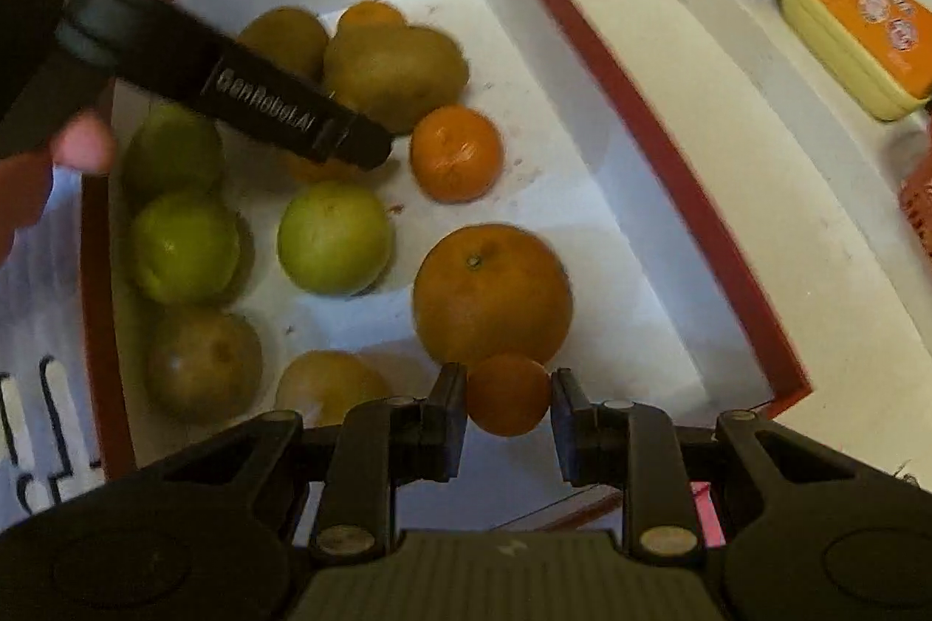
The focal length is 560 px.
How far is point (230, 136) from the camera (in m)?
0.248
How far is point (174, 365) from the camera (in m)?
0.168
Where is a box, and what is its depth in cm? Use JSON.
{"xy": [655, 182], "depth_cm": 21.2}
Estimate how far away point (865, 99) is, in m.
0.341
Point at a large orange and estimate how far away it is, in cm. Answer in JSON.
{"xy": [492, 292], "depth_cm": 17.7}
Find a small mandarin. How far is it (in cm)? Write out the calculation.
Position in the image: (507, 392)
Edges: (508, 354), (508, 437)
Size in the image = 437 - 354 = 83 px
Physical size ≈ 2.0 cm
Depth = focal length * physical size / size in the image = 560 * 2.0 / 83 = 13.5 cm
